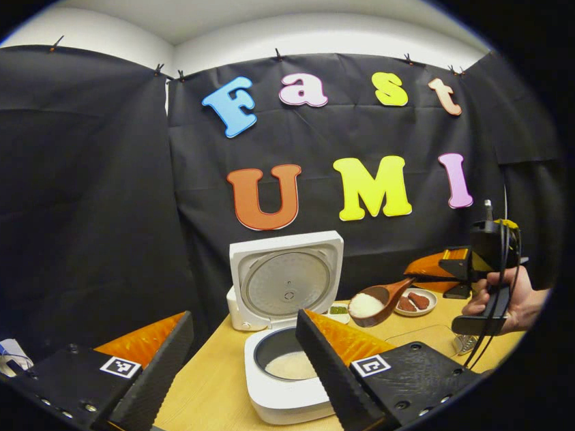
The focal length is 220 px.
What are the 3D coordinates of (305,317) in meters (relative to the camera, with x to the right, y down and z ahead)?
(0.015, 0.079, 0.135)

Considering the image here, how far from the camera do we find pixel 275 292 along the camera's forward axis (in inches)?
17.10

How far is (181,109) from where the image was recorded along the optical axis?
0.872 meters

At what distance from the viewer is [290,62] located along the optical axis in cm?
83.7

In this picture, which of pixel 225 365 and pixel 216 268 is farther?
pixel 216 268

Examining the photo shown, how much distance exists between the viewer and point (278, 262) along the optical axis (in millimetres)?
409

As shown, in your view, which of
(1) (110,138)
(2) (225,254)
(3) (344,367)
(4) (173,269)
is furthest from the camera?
(2) (225,254)

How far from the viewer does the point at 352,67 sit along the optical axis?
2.658 ft

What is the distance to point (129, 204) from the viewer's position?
2.146ft

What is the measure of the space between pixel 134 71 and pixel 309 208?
114.0 cm

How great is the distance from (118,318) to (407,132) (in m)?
1.485

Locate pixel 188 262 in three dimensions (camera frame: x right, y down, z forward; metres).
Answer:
(-0.441, 0.247, 0.889)

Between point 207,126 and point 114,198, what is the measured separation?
1.852ft

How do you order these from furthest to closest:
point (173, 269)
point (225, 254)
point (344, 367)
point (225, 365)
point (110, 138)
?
point (225, 254) > point (173, 269) > point (110, 138) > point (225, 365) > point (344, 367)

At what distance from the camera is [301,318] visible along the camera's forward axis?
0.137 metres

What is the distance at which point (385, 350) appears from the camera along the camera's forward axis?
8.4cm

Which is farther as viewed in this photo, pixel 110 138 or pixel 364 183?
pixel 364 183

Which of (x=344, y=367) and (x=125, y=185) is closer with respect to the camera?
(x=344, y=367)

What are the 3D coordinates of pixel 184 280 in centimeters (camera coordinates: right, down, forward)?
(-44.8, 33.3, 84.8)

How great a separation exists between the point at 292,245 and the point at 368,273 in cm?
63.9

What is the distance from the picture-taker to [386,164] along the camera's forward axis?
33.98 inches

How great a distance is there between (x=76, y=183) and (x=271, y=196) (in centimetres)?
76.3

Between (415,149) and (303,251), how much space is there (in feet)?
2.707
